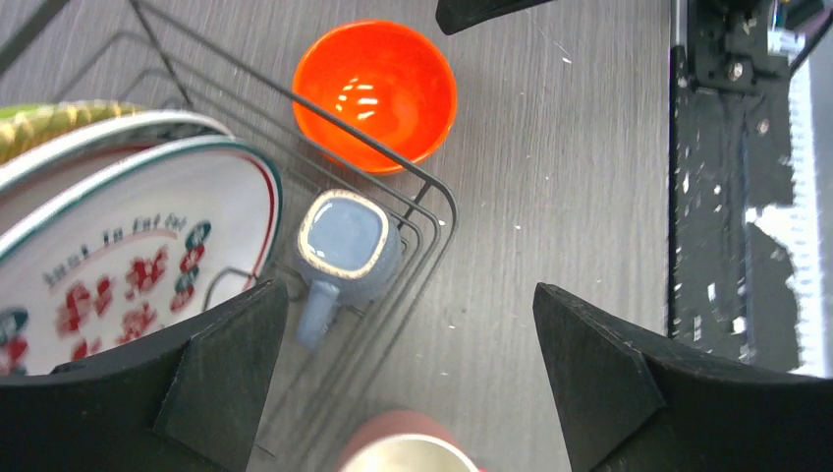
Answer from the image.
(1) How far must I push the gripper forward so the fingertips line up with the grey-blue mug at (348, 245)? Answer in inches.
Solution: Looks like 2.1 inches.
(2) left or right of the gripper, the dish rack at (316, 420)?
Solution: I'd say left.
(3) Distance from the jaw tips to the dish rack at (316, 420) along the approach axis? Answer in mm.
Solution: The dish rack at (316, 420): 12 millimeters.
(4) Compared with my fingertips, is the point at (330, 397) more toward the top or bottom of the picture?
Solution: The point at (330, 397) is closer to the bottom edge than the fingertips.
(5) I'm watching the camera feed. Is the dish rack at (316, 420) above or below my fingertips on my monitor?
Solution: In the photo, the dish rack at (316, 420) is below the fingertips.
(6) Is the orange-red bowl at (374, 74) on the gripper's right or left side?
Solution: Confirmed: left.
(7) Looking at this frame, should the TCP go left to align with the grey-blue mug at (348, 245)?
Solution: Yes
